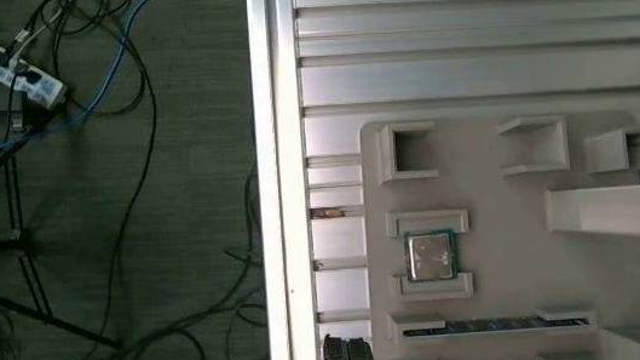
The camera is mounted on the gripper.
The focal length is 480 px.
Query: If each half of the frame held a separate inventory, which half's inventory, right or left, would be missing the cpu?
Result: Left
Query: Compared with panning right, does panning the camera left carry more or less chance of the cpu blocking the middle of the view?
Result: Less
